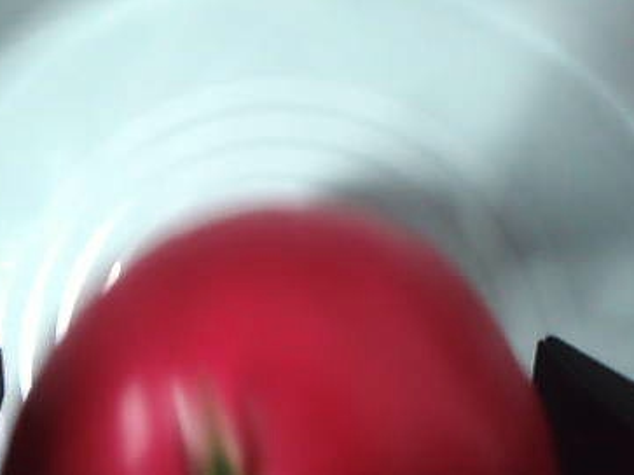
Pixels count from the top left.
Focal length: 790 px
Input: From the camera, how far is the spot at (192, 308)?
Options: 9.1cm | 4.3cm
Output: 9.1cm
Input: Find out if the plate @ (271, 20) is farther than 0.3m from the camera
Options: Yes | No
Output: No
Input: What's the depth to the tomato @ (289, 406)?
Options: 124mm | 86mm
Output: 86mm
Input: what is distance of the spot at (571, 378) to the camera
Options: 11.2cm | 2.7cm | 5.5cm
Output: 11.2cm
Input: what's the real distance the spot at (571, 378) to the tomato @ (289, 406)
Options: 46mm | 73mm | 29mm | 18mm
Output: 46mm
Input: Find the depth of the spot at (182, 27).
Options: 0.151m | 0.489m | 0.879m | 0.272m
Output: 0.151m
